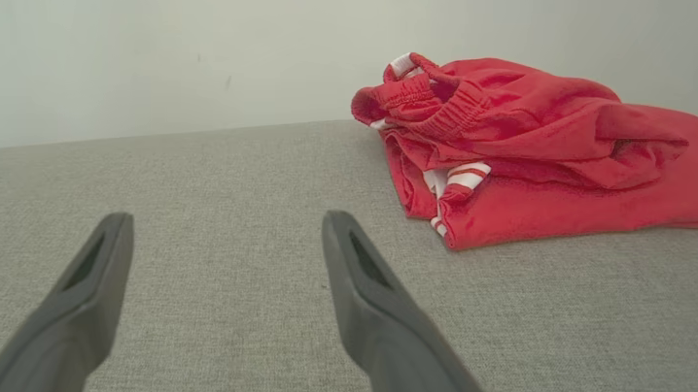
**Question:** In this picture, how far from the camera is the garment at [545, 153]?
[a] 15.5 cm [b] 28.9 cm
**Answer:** [b] 28.9 cm

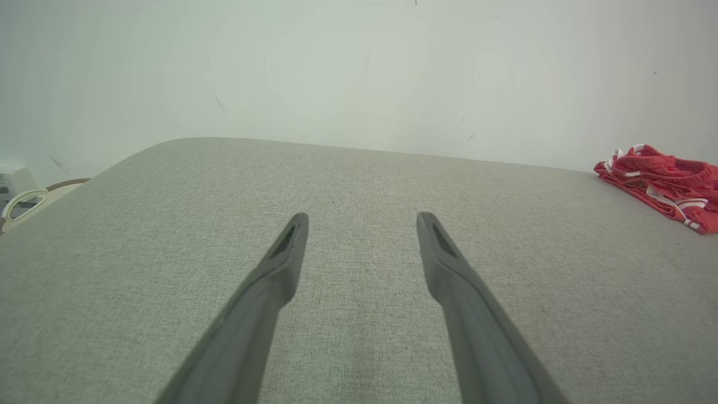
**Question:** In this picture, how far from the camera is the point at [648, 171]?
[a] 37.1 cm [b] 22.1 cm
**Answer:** [a] 37.1 cm

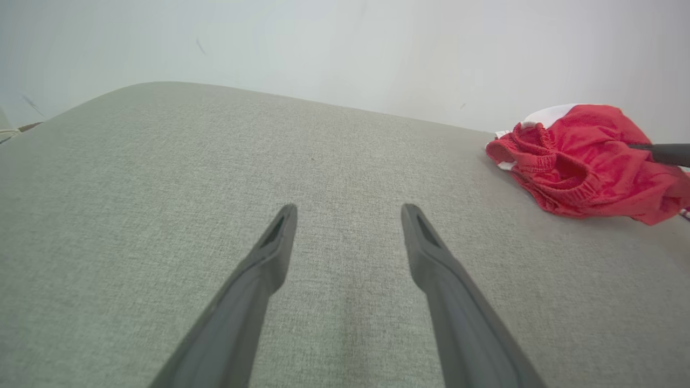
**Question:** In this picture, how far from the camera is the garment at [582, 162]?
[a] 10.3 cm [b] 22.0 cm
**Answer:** [b] 22.0 cm

